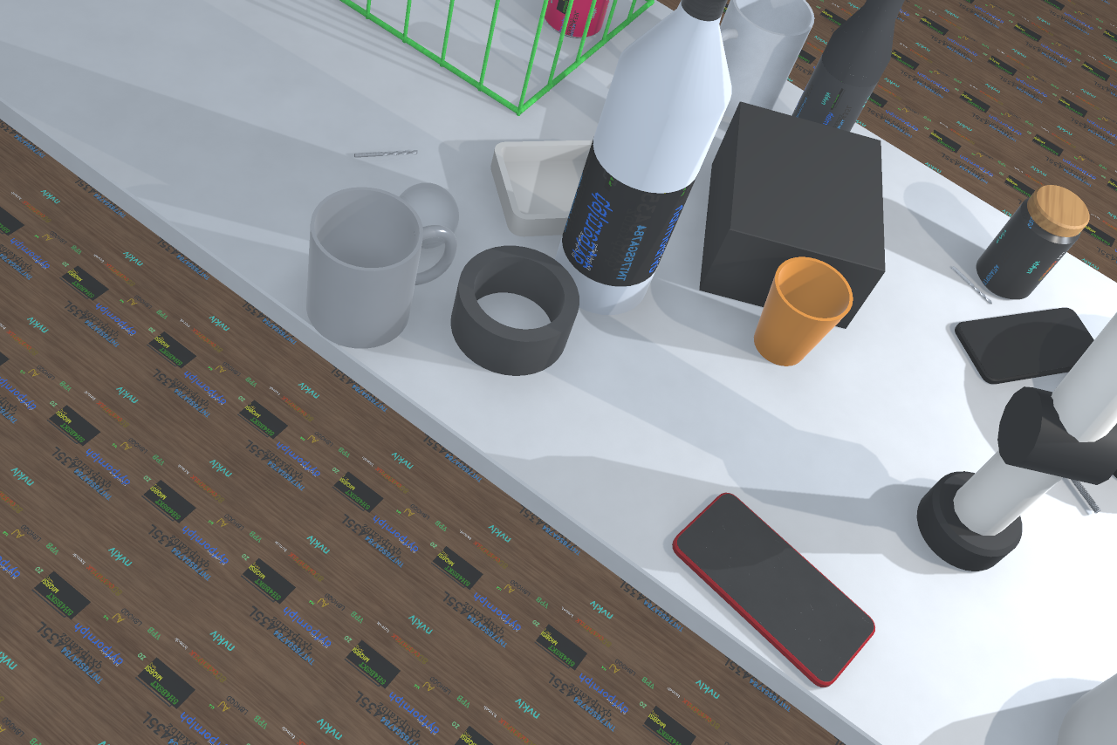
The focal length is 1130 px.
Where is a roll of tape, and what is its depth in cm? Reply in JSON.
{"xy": [527, 283], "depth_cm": 97.4}
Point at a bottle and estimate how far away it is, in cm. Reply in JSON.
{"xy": [646, 156], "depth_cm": 84.5}
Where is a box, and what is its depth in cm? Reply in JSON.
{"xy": [792, 206], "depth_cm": 100.4}
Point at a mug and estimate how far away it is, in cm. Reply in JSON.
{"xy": [763, 49], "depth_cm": 111.8}
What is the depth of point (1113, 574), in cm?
95.2
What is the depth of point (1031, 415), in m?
0.81
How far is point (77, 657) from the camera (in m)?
1.39
